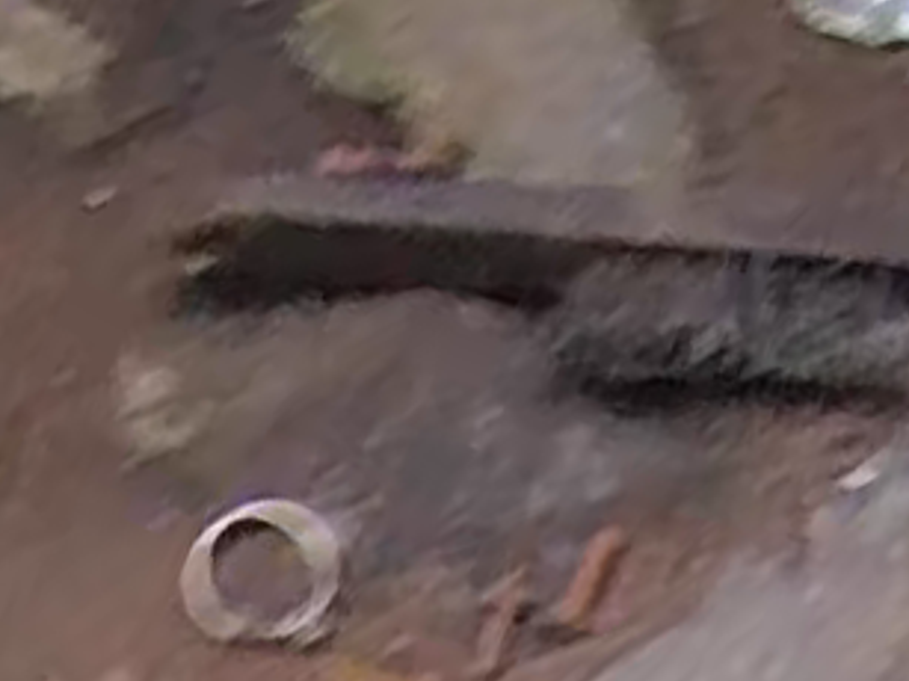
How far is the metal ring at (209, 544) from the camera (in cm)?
57.0
